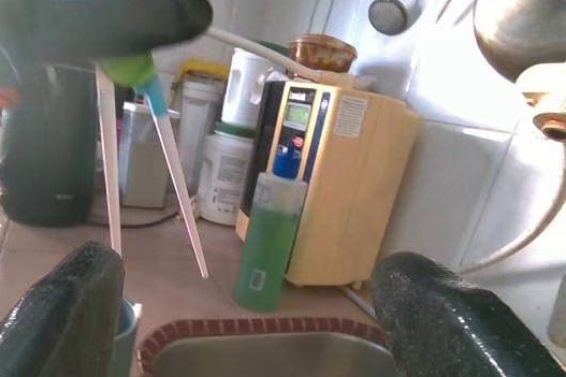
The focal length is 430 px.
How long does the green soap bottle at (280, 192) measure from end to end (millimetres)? 205 mm
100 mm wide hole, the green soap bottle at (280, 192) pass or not Yes
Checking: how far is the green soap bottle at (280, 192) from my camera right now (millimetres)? 511 mm
